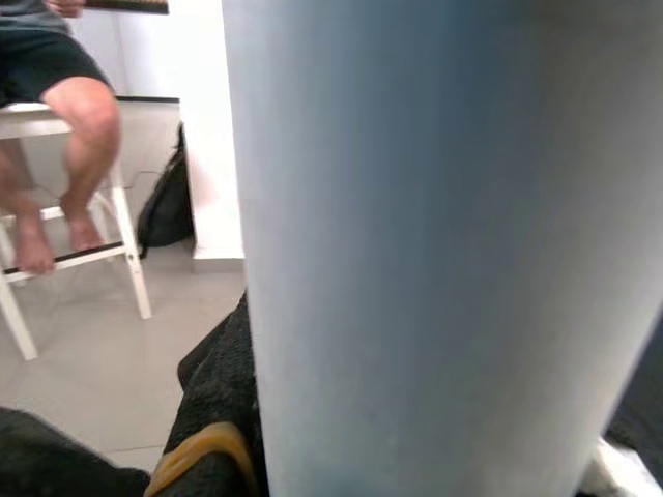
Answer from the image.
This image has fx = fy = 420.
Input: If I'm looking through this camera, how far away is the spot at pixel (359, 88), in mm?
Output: around 43 mm
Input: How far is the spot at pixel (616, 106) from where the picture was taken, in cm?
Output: around 4.2 cm
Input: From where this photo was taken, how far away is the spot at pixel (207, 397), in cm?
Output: around 6.4 cm
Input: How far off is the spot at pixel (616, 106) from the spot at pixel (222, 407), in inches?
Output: around 2.5 in
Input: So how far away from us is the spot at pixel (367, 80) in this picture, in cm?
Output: around 4.2 cm
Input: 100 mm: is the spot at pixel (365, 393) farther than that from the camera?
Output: nope
